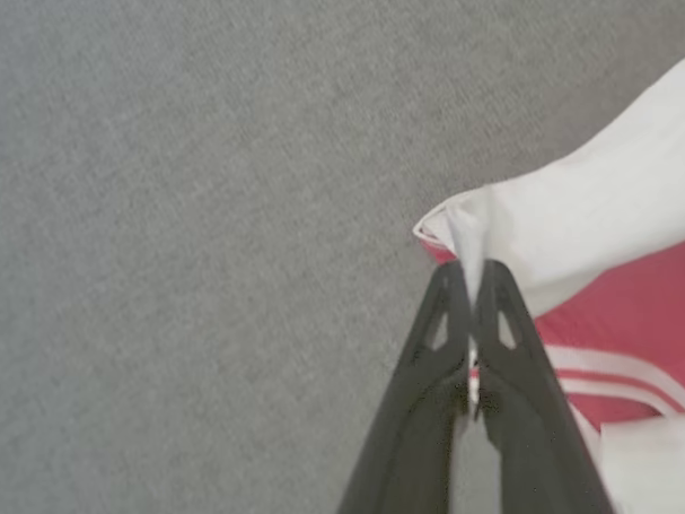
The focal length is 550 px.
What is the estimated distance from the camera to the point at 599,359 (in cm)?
18.5

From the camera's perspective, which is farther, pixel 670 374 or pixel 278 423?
pixel 278 423

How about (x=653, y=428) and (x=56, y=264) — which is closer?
(x=653, y=428)

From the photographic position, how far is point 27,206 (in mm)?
241

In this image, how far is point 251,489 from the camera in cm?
21.4

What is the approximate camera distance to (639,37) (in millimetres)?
194

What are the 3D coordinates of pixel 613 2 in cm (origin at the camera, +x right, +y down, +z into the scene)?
(10.6, -10.1, 19.7)

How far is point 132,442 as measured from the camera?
224 millimetres

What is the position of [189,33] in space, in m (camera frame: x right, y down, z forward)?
(-0.060, -0.090, 0.234)

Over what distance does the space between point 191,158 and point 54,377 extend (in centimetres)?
9.5

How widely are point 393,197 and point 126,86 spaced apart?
0.116 metres

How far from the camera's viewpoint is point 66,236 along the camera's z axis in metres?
0.236

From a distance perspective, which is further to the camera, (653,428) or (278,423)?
(278,423)

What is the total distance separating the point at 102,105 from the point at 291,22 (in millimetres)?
81

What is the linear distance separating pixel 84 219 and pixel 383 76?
0.127m

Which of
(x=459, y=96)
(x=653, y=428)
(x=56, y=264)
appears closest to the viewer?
(x=653, y=428)

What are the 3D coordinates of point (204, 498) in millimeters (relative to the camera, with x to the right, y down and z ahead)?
(-48, 87, 218)

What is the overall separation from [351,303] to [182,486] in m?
0.089

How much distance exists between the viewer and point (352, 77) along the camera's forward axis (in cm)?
21.6

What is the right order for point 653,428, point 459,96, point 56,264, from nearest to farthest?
point 653,428
point 459,96
point 56,264

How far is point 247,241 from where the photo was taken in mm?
220

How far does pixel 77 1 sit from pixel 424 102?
0.152 m

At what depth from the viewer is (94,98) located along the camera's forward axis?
0.787 feet
